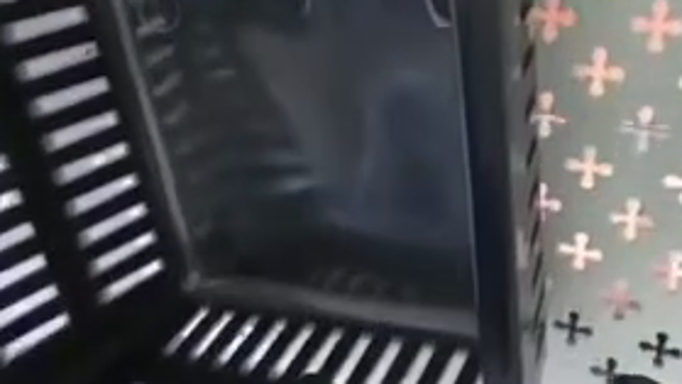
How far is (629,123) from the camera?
0.277m

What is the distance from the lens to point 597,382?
1.053 feet

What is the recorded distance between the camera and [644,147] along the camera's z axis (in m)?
0.278

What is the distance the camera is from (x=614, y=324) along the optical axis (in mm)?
309

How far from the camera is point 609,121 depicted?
0.281 meters

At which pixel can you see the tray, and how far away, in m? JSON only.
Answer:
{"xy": [228, 199], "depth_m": 0.364}

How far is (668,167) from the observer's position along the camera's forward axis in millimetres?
275

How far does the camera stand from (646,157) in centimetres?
27.8

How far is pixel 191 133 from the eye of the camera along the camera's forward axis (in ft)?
1.181
